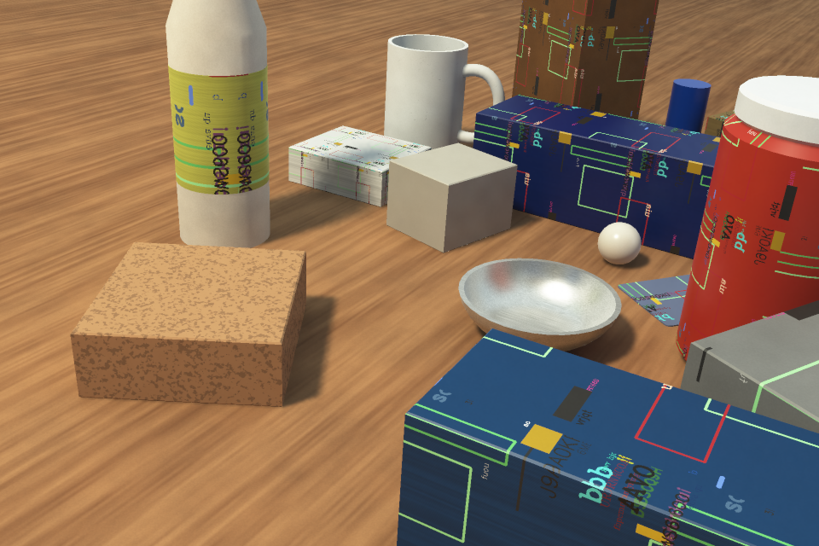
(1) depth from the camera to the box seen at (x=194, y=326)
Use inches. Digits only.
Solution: 16.1
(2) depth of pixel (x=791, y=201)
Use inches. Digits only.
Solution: 15.5
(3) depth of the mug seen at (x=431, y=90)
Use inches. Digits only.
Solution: 27.5
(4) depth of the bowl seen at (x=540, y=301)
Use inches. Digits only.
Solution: 20.3
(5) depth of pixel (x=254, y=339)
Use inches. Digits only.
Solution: 15.8
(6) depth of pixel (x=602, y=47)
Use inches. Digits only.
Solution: 26.3
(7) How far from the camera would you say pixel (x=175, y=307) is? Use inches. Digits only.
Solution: 16.7
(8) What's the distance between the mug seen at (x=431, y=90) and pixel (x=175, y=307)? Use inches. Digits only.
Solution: 13.6
